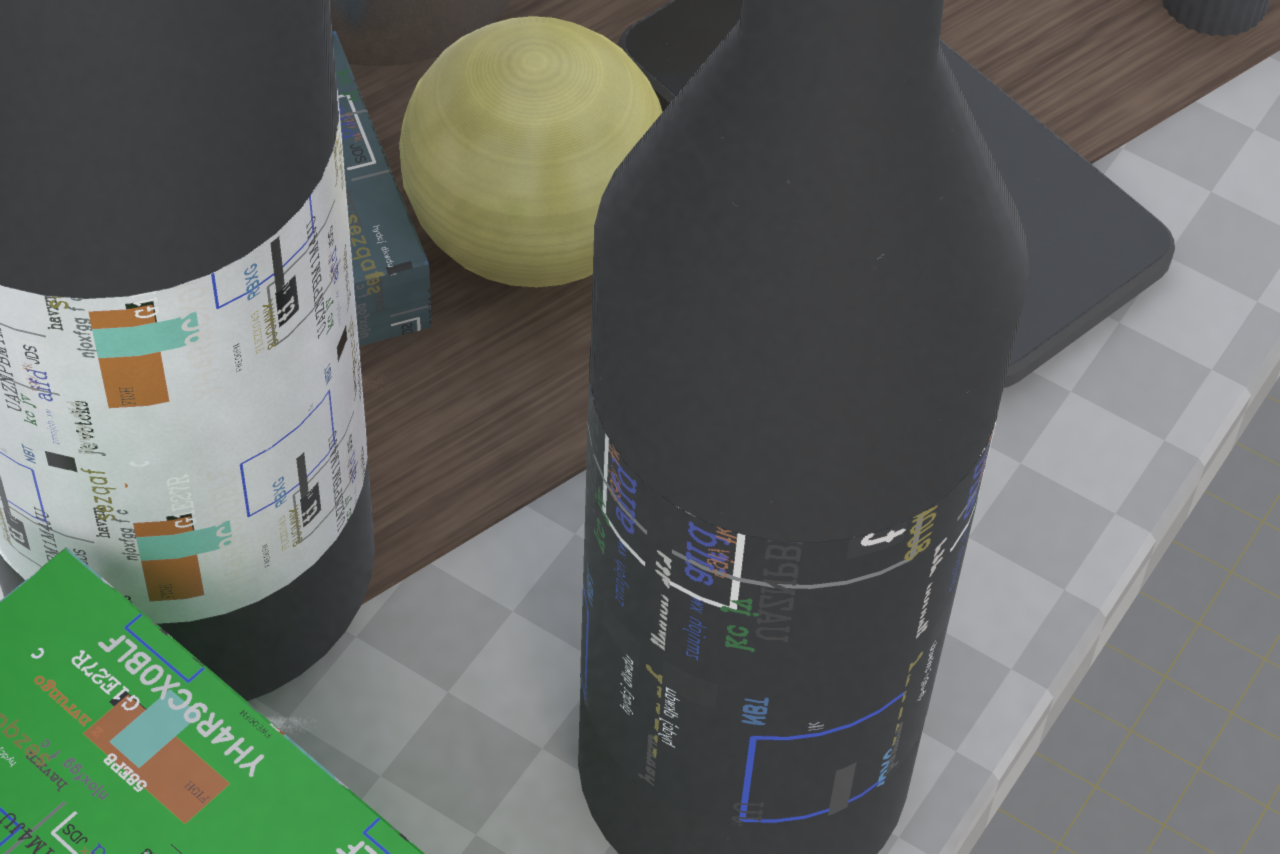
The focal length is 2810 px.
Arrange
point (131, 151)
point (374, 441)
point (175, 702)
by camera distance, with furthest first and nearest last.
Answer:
point (374, 441)
point (175, 702)
point (131, 151)

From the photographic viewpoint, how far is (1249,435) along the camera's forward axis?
1.482 meters

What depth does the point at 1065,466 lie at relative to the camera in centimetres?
69.1

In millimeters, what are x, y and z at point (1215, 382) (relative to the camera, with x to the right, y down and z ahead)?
(145, -11, 707)

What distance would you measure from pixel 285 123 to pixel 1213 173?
1.062 ft

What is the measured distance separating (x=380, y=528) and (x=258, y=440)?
4.23 inches

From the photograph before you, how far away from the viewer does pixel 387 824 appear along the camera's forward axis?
1.778 ft

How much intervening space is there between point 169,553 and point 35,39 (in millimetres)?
157

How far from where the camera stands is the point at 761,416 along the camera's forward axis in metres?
0.468

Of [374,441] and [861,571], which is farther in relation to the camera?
[374,441]

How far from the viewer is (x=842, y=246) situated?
1.476ft

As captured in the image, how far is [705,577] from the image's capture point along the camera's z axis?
51.3 centimetres

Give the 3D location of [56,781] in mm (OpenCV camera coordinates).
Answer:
(-113, 69, 545)

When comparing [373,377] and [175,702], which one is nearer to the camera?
[175,702]

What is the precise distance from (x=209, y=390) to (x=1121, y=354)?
0.264 meters

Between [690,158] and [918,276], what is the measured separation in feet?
0.137

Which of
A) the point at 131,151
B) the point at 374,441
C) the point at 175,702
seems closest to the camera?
the point at 131,151

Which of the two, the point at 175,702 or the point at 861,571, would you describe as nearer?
the point at 861,571

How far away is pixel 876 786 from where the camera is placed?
592 millimetres

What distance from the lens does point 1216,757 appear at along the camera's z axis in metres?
1.370

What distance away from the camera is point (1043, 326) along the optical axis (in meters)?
0.703

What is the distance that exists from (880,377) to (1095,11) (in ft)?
1.119

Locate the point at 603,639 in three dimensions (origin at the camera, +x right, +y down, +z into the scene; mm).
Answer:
(-7, 43, 564)
